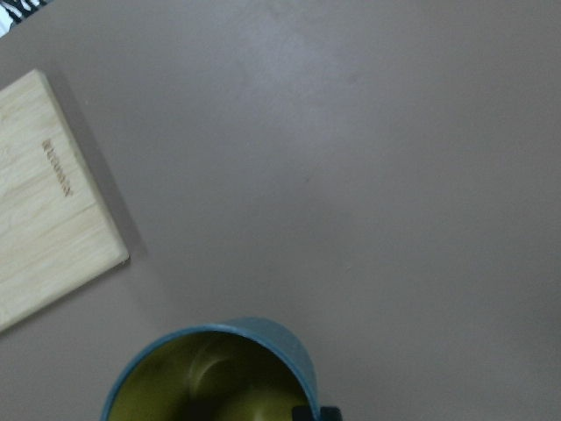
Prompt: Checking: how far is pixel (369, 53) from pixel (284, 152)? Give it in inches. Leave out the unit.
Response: 5.1

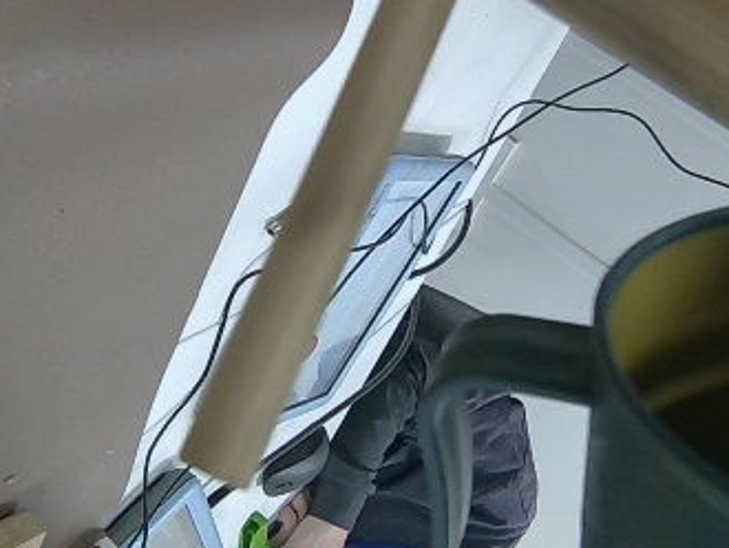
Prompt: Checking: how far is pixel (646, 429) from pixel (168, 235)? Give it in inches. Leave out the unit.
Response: 12.4

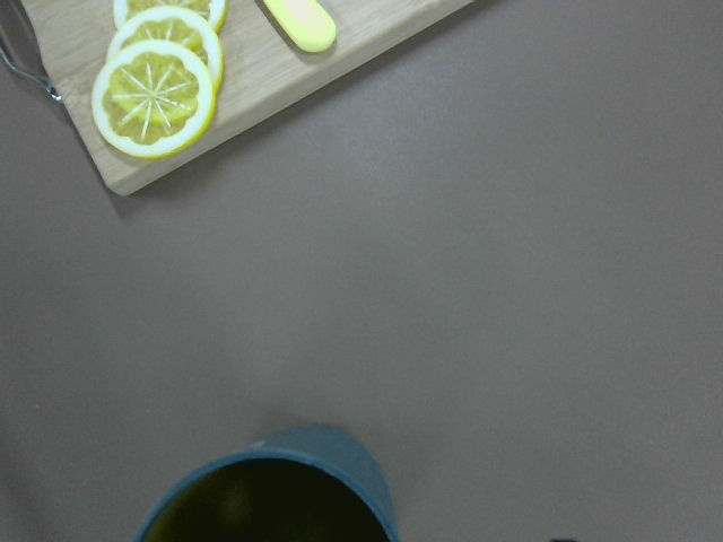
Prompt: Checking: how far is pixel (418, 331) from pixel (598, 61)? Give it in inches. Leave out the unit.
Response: 6.8

